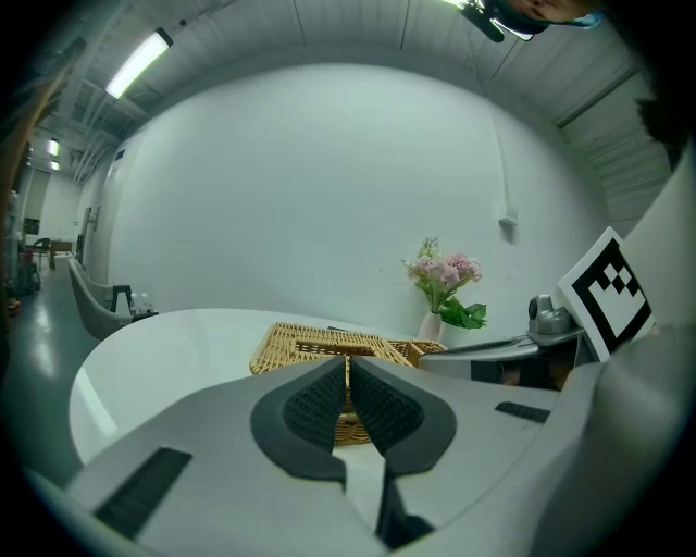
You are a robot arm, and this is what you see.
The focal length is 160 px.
Query: What's the distance from my viewpoint to the surface at [350, 307]? Round it.
Result: 62 centimetres
Query: Compute the depth of the surface at [307, 157] in camera coordinates. Round it.
Result: 61 centimetres
Query: From the camera, how far is the surface at [202, 207]? Round it.
Result: 64 centimetres
Query: Find the distance between the surface at [475, 239] and the camera. Round it.
Result: 59 centimetres
Query: Report the depth value at the surface at [374, 223]. Round it.
Result: 60 centimetres
